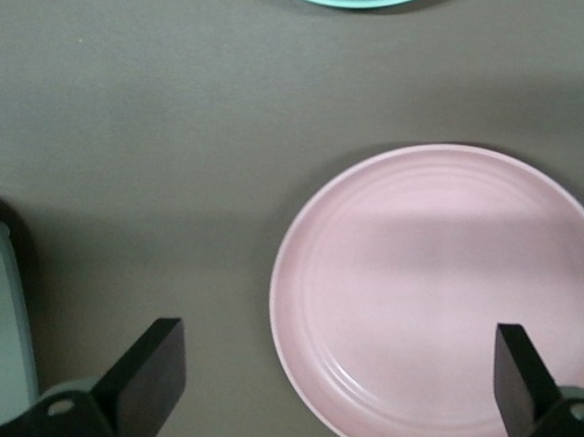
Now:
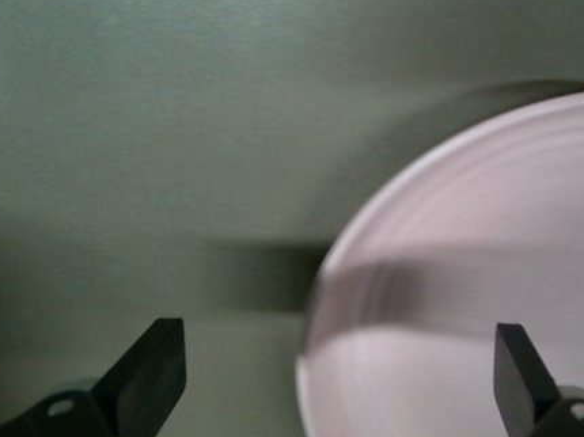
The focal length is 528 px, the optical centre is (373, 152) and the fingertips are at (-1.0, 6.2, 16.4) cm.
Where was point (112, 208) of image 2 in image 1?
[163, 213]
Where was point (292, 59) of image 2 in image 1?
[271, 130]
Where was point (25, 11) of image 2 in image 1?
[123, 103]
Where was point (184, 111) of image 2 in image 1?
[210, 158]
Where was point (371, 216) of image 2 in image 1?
[309, 211]
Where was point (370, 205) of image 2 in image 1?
[309, 205]
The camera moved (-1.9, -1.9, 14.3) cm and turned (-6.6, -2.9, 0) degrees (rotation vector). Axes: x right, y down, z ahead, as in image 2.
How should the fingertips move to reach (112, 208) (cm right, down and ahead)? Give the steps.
Match in image 1: (163, 213)
Lens distortion: small
With the camera's turn undone = (163, 213) rotated by (6.6, 2.9, 0) degrees = (195, 151)
Parallax in x = 195 − 112 = 83 px
Pixels from centre = 195 − 373 = -178 px
Depth = (focal length × move right − pixels from centre × move ahead) ÷ parallax = (528 × (-1.9) − (-178) × 14.3) ÷ 83 = (-1003.2 − (-2545.4)) ÷ 83 = 1542.2 ÷ 83 = 18.6 cm
Right of the camera = (x − centre x) × depth ÷ focal length = (112 − 373) × 18.6 ÷ 528 = -9.2 cm
Down from the camera = (y − centre y) × depth ÷ focal length = (208 − 152) × 18.6 ÷ 528 = 2.0 cm
Offset = (right, down, depth) − fingertips = (-9.2, 2.0, 18.6) − (-1.0, 6.2, 16.4) = (-8.2, -4.2, 2.2) cm
Between the fingers? no
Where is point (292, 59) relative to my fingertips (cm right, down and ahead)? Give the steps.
Match in image 1: (271, 130)
Lens distortion: small, but the parallax is too slight for a reliable depth
Depth by eye ≈ 16.4 cm
Right of the camera = (x − centre x) × depth ÷ focal length = (292 − 373) × 16.4 ÷ 528 = -2.5 cm
Down from the camera = (y − centre y) × depth ÷ focal length = (59 − 152) × 16.4 ÷ 528 = -2.9 cm
Offset = (right, down, depth) − fingertips = (-2.5, -2.9, 16.4) − (-1.0, 6.2, 16.4) = (-1.5, -9.1, 0.0) cm
Between the fingers? no
